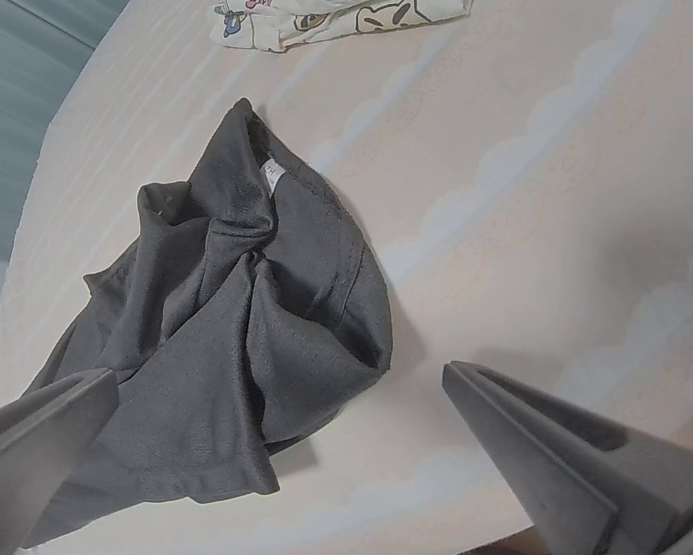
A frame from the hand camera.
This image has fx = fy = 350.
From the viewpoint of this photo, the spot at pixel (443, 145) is 14.8 cm away.
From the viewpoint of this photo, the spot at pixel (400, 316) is 14.3 cm away.
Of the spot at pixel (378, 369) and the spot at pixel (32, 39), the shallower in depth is the spot at pixel (378, 369).
